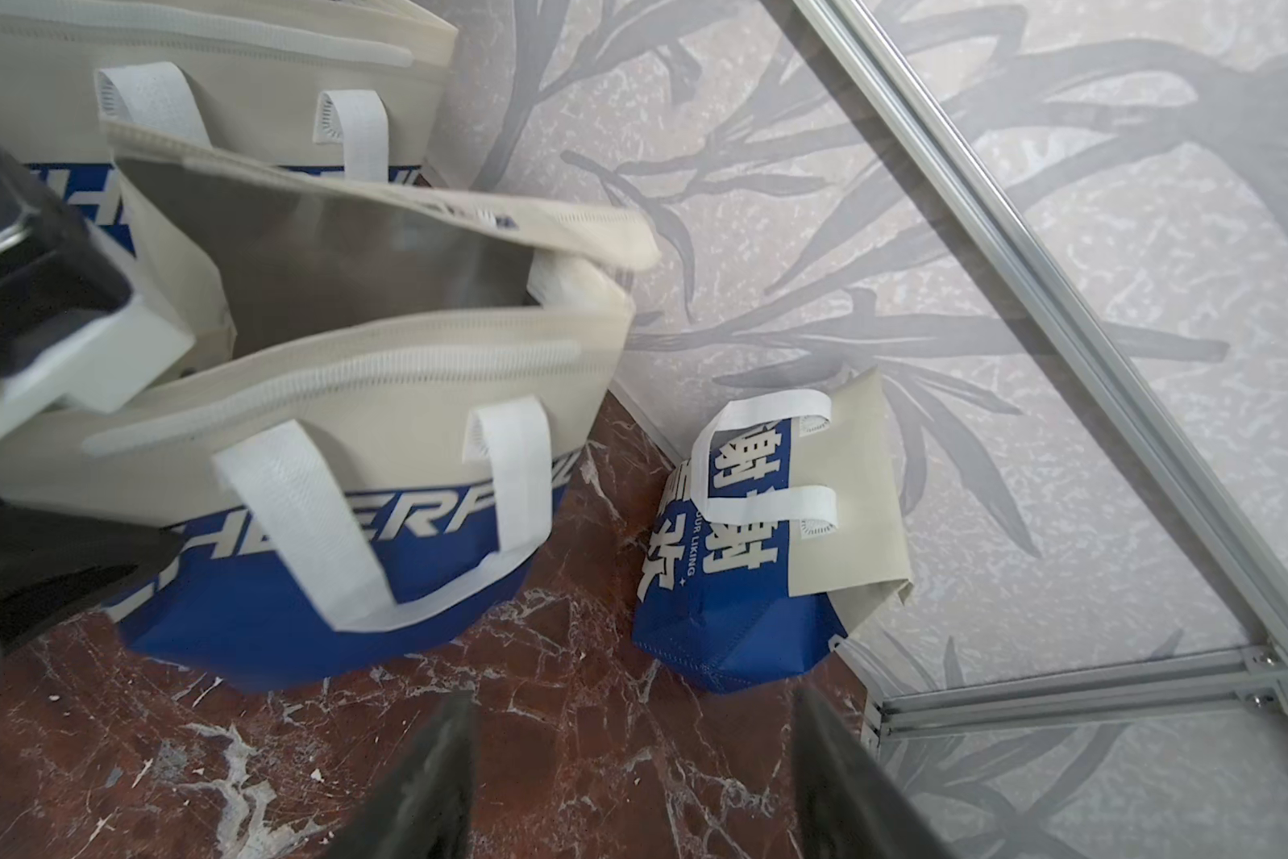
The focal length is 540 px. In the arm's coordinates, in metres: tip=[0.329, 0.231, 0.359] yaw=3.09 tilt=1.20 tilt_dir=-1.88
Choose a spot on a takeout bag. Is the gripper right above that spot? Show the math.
Takeout bag: at (395, 409)
Spot straight below the gripper: (305, 808)
Gap right in the picture ≈ -0.045 m, ignoring height (the point only appears right of the landing spot because of the viewpoint)
Gap up in the picture ≈ 0.086 m
Picture right, in the arm's axes = (cos(yaw), sin(yaw)) = (cos(3.09), sin(3.09)) = (-0.999, 0.052)
Picture up, in the arm's axes = (-sin(yaw), cos(yaw)) = (-0.052, -0.999)
Move = gap right * picture right + gap up * picture up = -0.045 * (-0.999, 0.052) + 0.086 * (-0.052, -0.999) = (0.040, -0.088) m
Goal = tip + move = (0.329, 0.231) + (0.040, -0.088) = (0.369, 0.143) m
Length of the move = sqrt(0.040^2 + (-0.088)^2) = 0.097 m
Lined up (within 0.02 m)? 0.097 >= 0.02, so no
